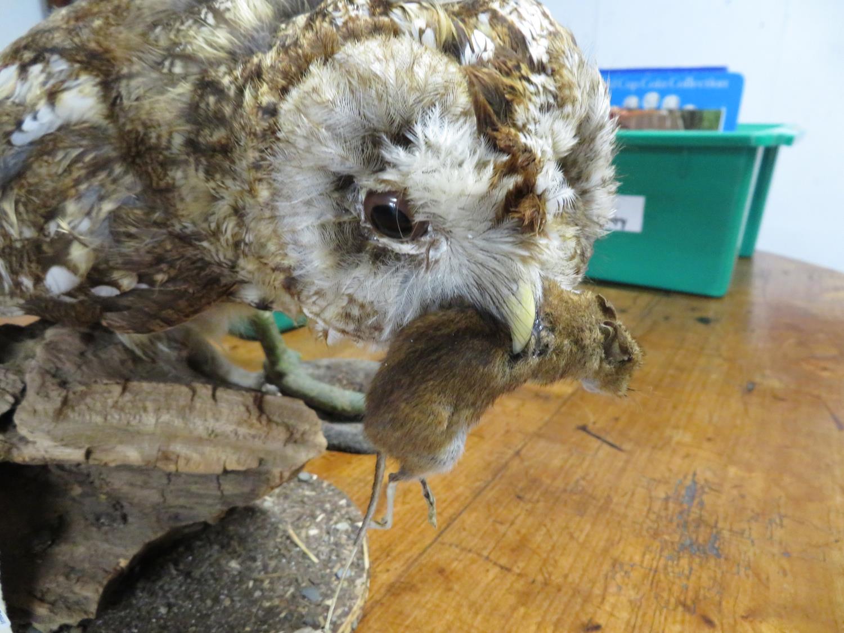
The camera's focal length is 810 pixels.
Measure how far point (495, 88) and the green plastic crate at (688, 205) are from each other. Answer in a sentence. Between point (495, 88) and the green plastic crate at (688, 205), the distance is 0.361 meters.
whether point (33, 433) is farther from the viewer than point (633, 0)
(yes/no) No.
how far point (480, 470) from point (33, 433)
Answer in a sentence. A straight line from point (480, 470) to point (33, 433) would be 0.205 meters long.
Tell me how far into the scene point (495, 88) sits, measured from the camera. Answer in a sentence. Looking through the camera, point (495, 88) is about 0.249 meters away.
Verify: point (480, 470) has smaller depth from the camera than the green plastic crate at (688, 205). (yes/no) Yes.
